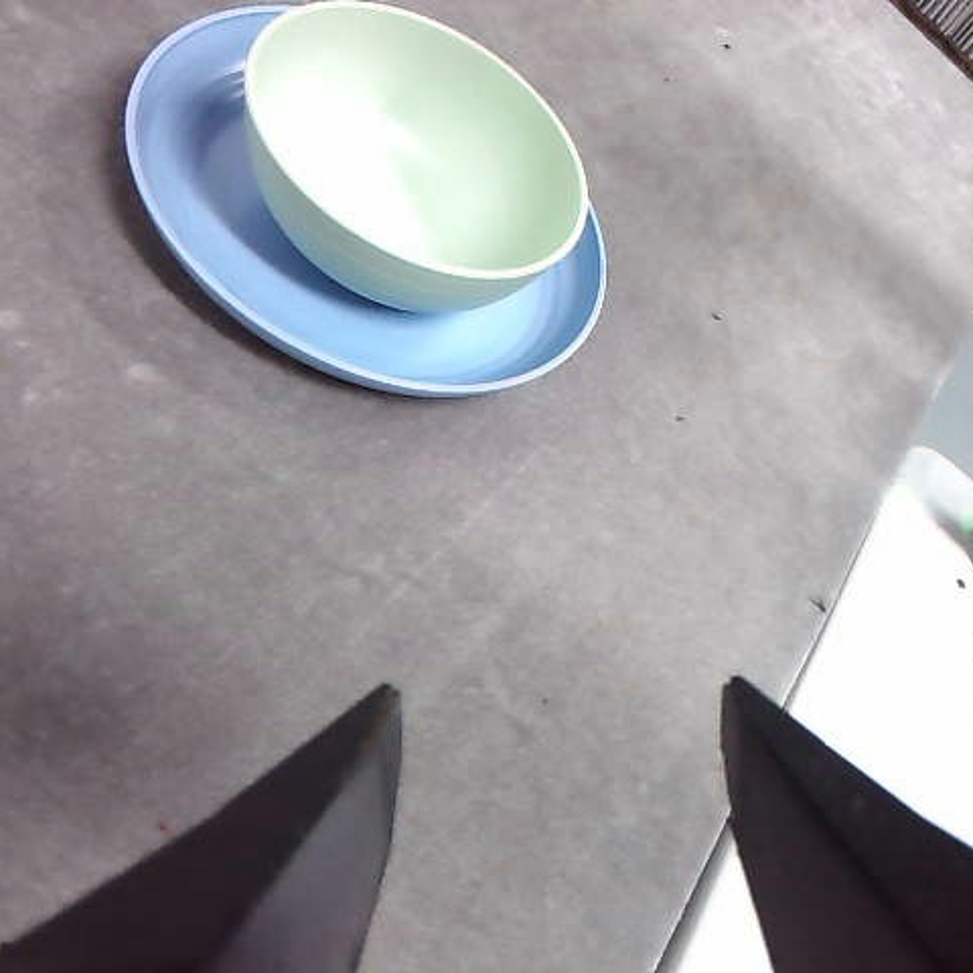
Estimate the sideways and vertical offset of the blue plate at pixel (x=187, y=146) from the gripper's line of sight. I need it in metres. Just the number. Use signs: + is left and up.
(0.15, 0.07)
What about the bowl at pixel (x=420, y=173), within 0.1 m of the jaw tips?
No
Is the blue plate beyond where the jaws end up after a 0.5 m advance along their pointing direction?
No
